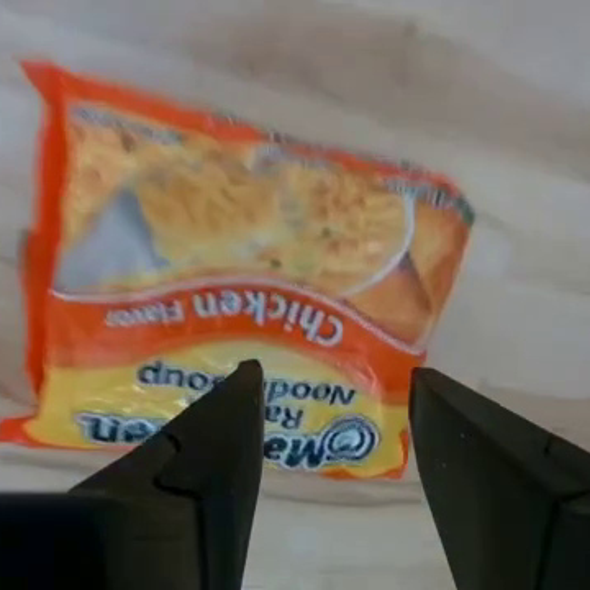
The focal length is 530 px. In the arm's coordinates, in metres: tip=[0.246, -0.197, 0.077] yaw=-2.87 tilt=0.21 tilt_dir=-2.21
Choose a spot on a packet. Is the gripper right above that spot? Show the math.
Packet: at (233, 281)
Spot straight below the gripper: (296, 317)
Error right in the image ≈ -0.019 m
Error up in the image ≈ 0.011 m
Image right, in the arm's axes = (cos(yaw), sin(yaw)) = (cos(-2.87), sin(-2.87)) = (-0.963, -0.268)
Image up, in the arm's axes = (-sin(yaw), cos(yaw)) = (0.268, -0.963)
Move = error right × image right + error up × image up = -0.019 × (-0.963, -0.268) + 0.011 × (0.268, -0.963) = (0.021, -0.006) m
Target = tip + move = (0.246, -0.197) + (0.021, -0.006) = (0.267, -0.203) m
Distance to move = √(0.021² + (-0.006)²) = 0.022 m
Lined up (within 0.02 m)? 0.022 ≥ 0.02, so no
